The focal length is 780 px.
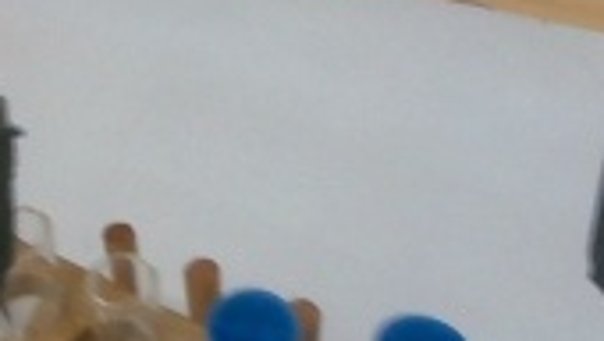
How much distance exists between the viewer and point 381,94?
0.384 meters

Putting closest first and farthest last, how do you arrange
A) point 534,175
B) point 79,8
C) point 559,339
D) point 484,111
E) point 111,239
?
point 111,239 → point 559,339 → point 534,175 → point 484,111 → point 79,8

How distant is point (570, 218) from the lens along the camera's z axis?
1.066ft

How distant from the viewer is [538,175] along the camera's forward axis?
0.343 m

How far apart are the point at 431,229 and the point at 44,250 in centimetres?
18.5

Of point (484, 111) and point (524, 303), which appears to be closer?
point (524, 303)

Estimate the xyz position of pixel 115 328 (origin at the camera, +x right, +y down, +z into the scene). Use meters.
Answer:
(-0.039, 0.032, 0.159)

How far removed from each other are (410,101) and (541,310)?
12.6 centimetres

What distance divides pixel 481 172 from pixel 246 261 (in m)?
0.111

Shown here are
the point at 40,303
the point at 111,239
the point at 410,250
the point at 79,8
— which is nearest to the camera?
the point at 40,303

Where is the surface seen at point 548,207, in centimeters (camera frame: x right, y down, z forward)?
(10.0, 1.4, 32.9)

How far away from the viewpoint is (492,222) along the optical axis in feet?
1.061

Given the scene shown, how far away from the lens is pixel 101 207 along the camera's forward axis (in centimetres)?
32.7

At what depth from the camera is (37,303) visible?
175 millimetres

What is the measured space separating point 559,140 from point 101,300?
0.258 metres

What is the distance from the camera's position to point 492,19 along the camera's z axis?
0.432 metres

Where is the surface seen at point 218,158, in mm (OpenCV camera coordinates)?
(-38, -6, 351)

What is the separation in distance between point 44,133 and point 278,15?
150mm

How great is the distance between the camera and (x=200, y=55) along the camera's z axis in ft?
1.344

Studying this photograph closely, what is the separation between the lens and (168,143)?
35.7 cm

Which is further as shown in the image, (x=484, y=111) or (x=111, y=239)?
(x=484, y=111)

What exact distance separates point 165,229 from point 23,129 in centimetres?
10.1

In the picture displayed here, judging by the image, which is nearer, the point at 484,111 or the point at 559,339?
the point at 559,339
